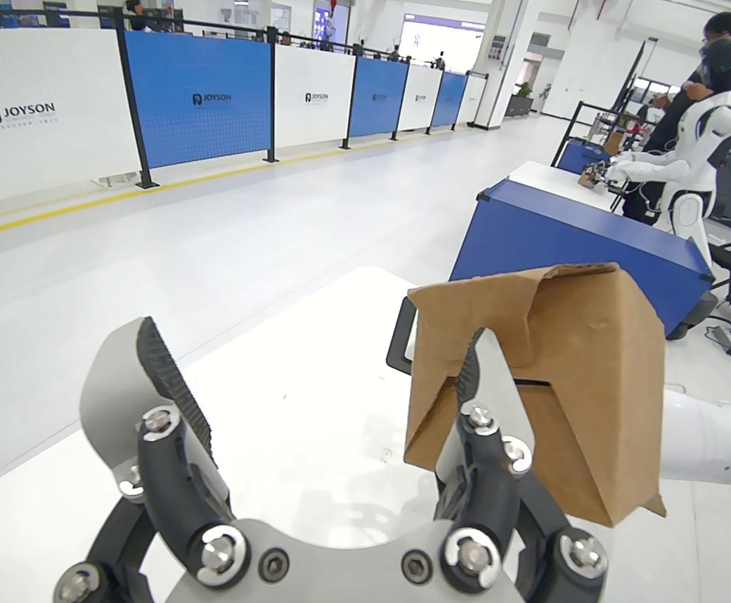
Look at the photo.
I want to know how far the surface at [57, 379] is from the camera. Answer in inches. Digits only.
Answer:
46.4
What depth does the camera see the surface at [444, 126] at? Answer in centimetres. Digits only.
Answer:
652.0
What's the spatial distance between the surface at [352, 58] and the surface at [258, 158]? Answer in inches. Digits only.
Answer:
65.3
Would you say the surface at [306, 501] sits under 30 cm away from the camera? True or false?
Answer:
false
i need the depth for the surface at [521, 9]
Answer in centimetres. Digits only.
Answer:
553.7
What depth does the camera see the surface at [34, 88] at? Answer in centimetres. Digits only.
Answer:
188.9
